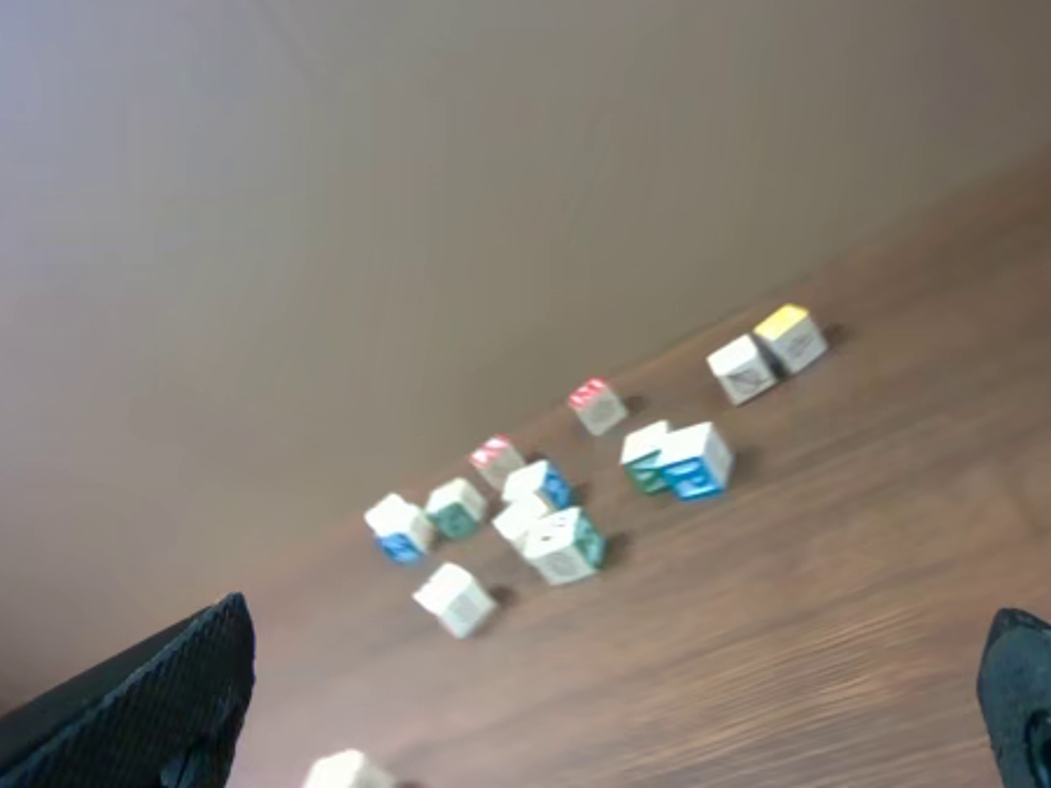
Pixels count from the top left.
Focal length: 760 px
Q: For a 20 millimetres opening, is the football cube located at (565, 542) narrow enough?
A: No
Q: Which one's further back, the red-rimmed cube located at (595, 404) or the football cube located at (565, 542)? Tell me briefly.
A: The red-rimmed cube lies farther out.
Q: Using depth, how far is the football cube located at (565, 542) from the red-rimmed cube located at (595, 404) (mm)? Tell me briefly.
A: Just about 159 millimetres.
